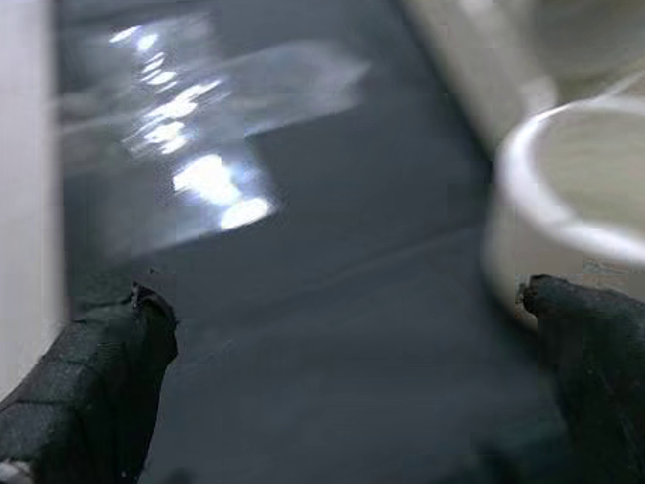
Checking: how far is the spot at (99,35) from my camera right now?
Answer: 32.1 cm
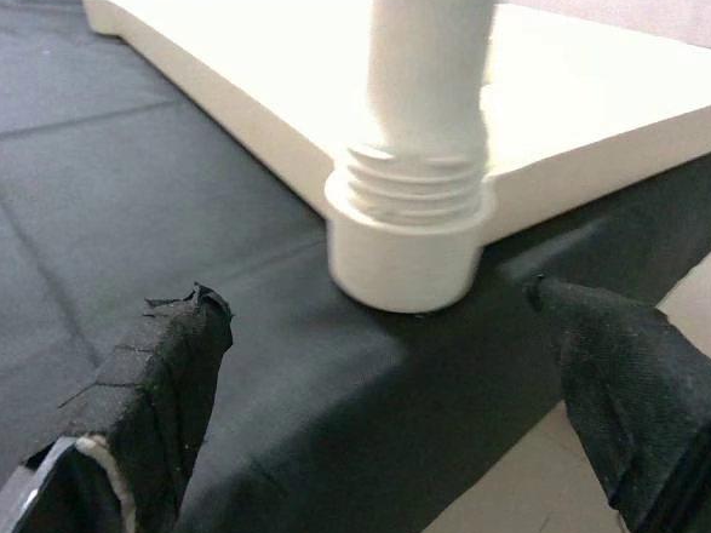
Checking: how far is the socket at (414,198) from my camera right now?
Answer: 14.3 cm
